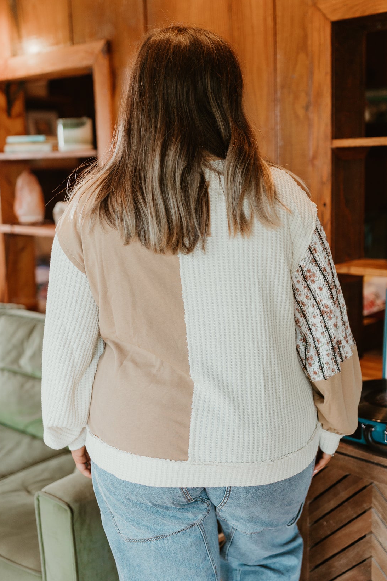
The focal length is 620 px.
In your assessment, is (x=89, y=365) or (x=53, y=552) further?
(x=53, y=552)

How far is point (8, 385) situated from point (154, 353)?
1.47 meters

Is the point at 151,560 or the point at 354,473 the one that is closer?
the point at 151,560

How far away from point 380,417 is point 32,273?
200cm

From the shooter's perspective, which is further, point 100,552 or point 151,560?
point 100,552

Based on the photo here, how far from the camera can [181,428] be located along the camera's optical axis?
1124 mm

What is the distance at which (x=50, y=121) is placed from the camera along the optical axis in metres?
3.44

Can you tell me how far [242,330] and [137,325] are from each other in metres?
0.19

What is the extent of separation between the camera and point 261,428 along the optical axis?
1134 mm

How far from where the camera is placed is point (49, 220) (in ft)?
10.2

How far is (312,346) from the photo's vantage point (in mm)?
1215

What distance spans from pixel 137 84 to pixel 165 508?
783 mm

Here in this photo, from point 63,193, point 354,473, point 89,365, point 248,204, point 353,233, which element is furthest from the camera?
point 63,193

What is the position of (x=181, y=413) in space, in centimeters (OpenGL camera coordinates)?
(-2, -22, -112)

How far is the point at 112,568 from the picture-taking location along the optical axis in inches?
64.0

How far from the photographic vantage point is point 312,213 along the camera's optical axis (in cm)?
115

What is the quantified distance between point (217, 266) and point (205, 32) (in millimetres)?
428

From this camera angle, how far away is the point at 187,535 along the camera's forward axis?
1201 millimetres

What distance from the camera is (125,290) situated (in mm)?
1123

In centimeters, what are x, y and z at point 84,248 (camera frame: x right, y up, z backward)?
(-20, 8, -113)

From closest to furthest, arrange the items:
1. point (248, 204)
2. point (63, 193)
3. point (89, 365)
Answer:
point (248, 204), point (89, 365), point (63, 193)

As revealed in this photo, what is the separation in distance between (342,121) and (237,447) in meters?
1.04

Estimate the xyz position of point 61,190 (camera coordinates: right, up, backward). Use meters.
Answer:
(-0.72, 0.54, -3.37)
